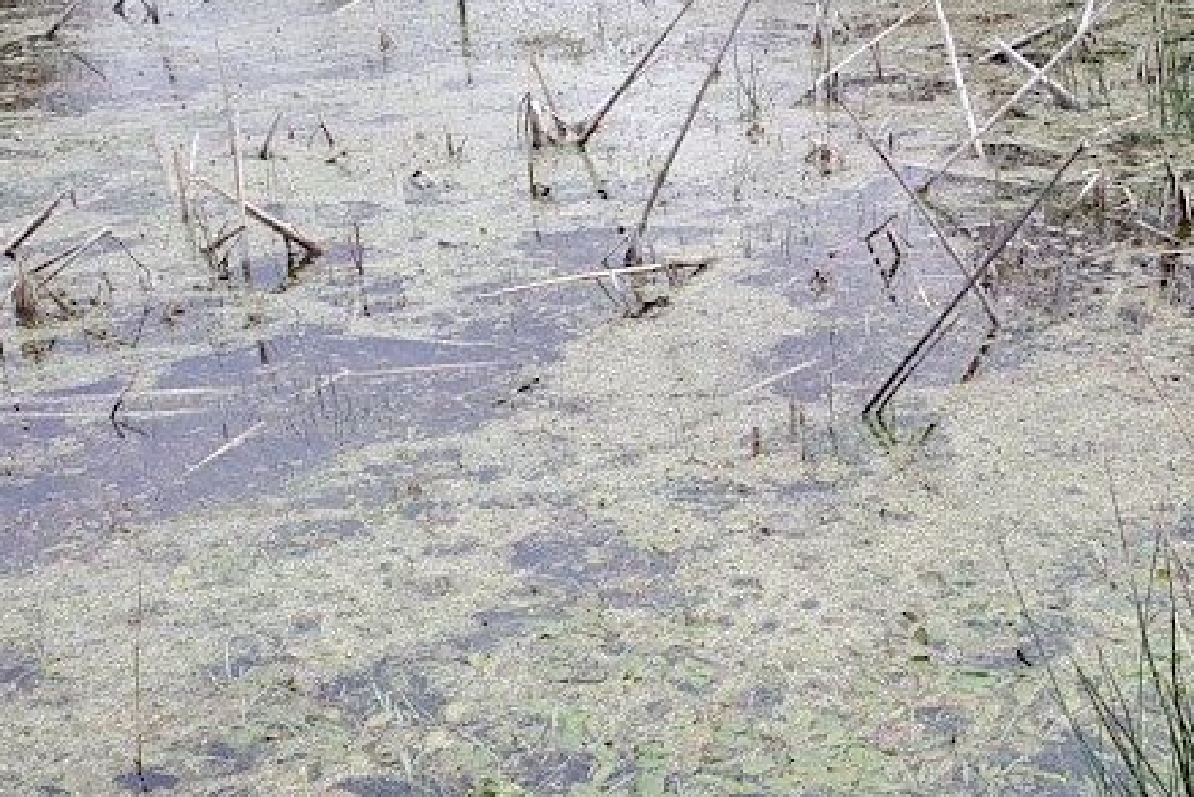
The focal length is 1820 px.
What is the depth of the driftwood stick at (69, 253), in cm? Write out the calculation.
Edges: (33, 277), (113, 231)
Physical size ≈ 14.9 cm
Size in pixels = √((113 - 33)² + (277 - 231)²) = 92 px
Depth = focal length × physical size / size in pixels = 1820 × 14.9 / 92 = 294.8 cm
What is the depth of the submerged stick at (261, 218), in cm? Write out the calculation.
Edges: (198, 179), (322, 256)
Physical size ≈ 24.3 cm
Size in pixels = √((322 - 198)² + (256 - 179)²) = 146 px
Depth = focal length × physical size / size in pixels = 1820 × 24.3 / 146 = 302.9 cm
